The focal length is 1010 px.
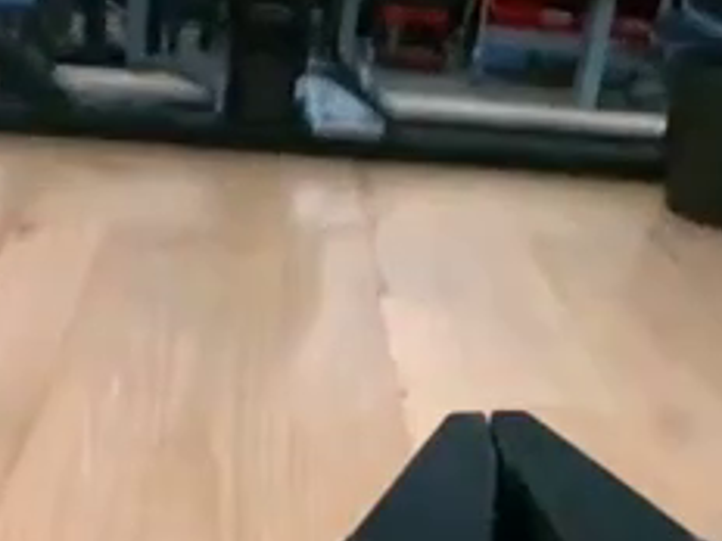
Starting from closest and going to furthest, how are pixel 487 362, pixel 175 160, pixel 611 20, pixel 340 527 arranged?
pixel 340 527
pixel 487 362
pixel 175 160
pixel 611 20

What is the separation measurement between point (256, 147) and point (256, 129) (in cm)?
1.3

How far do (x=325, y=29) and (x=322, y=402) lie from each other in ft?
1.13

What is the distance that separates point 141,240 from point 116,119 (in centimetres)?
16.2

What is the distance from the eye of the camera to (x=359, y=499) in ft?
1.15

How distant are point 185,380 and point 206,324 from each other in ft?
0.16

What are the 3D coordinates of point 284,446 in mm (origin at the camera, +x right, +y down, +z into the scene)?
(-28, 65, 374)

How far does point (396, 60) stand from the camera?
13.069ft

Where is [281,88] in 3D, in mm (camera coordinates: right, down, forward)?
(-52, -120, 670)

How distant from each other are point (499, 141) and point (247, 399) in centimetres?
36.5

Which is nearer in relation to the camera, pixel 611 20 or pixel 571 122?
pixel 571 122

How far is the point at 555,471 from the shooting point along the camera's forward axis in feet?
0.29

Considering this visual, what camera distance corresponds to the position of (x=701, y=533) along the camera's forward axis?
35.0 centimetres

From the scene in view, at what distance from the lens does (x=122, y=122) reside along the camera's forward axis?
664 mm

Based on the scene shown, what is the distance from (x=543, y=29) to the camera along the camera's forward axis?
383.9 centimetres

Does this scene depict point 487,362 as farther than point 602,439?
Yes

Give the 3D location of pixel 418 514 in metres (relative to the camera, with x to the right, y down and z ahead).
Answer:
(0.005, 0.019, 0.078)

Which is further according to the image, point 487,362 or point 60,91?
point 60,91

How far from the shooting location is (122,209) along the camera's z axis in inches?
22.43

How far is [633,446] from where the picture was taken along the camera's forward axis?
1.298ft

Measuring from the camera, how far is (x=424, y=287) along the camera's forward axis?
514 mm

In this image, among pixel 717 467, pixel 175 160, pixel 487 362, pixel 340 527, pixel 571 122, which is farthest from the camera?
pixel 571 122

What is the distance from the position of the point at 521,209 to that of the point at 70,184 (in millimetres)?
276
